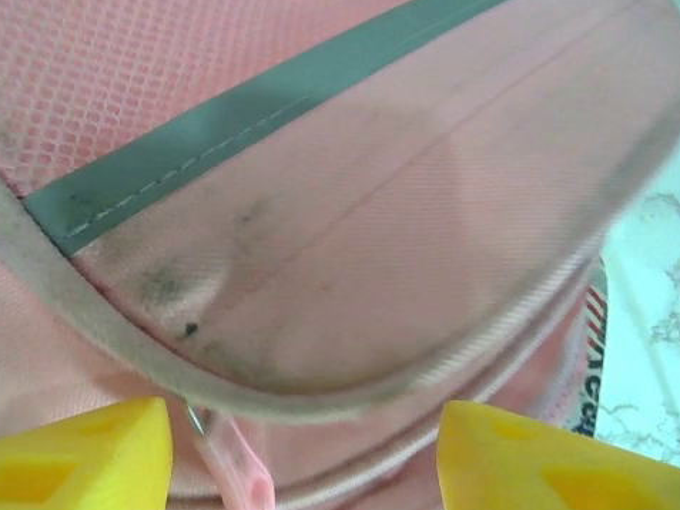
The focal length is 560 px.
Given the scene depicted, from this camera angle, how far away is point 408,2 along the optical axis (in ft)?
0.396

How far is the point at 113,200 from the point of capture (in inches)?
2.94

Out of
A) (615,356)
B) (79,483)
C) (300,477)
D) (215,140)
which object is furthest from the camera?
(615,356)

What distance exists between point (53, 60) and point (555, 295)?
0.138m

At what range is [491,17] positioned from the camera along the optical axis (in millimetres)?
131

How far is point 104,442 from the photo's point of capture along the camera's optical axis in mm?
73

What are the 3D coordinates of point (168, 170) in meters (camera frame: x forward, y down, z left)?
(0.080, -0.012, 0.025)

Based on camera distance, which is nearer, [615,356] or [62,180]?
[62,180]

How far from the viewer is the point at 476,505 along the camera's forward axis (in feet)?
0.256

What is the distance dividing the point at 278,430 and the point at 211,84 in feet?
0.225

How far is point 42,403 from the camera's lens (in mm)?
90

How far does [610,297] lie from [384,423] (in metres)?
0.297

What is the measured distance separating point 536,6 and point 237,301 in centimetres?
11.0

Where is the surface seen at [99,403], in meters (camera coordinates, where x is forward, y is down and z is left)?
(0.092, 0.025, 0.041)

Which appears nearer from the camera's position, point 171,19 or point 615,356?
point 171,19

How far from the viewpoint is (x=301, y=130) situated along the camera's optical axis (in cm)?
9.5

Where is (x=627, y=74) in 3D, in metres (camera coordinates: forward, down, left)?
(0.147, -0.046, -0.073)

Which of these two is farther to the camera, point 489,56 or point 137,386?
point 489,56

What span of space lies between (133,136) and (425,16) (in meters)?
0.072

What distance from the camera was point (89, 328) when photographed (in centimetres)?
7.0

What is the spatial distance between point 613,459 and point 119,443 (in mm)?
64

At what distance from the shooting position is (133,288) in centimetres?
7.4

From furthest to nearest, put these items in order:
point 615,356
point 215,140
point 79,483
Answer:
1. point 615,356
2. point 215,140
3. point 79,483
